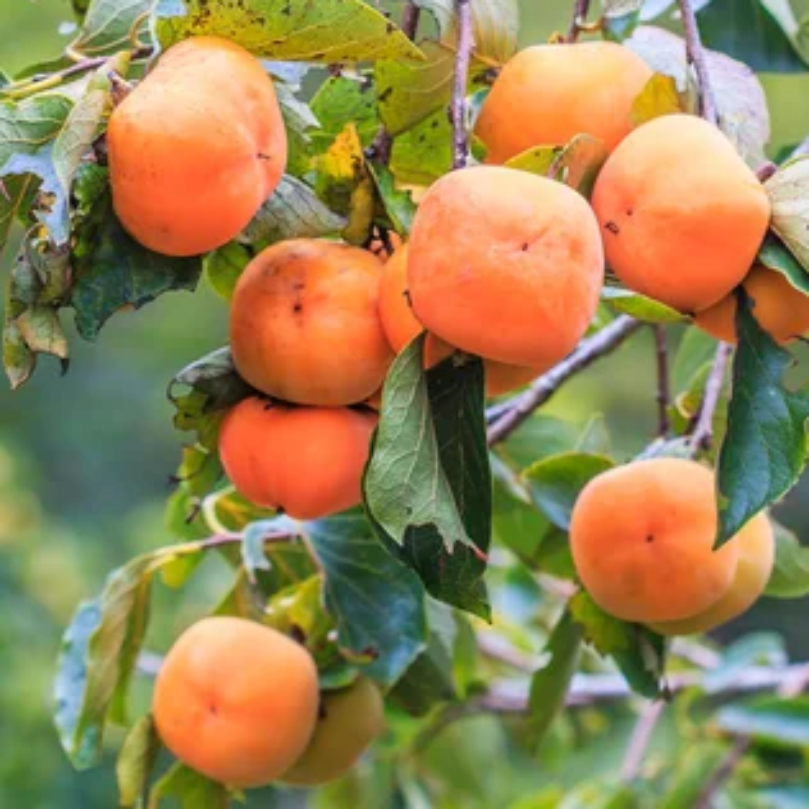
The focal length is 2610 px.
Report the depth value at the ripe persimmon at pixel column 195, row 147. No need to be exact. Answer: approx. 86 centimeters
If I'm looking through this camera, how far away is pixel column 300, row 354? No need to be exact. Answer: approx. 92 centimeters
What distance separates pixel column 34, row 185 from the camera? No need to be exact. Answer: approx. 89 centimeters
